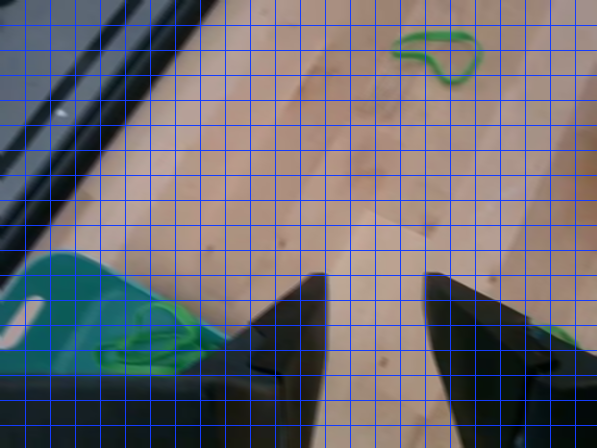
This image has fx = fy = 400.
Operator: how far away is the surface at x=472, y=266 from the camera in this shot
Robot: Approximately 24.5 centimetres.
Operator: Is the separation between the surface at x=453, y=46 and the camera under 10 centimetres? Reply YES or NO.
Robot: NO.
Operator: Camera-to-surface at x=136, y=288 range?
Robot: Approximately 25.6 centimetres.
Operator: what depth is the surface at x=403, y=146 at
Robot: Approximately 28.0 centimetres.
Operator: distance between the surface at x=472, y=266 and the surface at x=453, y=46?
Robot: Approximately 16.9 centimetres.
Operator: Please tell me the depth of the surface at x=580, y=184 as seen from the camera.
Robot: Approximately 24.5 centimetres.
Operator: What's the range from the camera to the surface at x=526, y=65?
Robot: Approximately 27.8 centimetres.
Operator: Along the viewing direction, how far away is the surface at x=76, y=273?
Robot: Approximately 25.9 centimetres.
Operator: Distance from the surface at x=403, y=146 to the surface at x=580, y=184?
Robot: Approximately 11.8 centimetres.
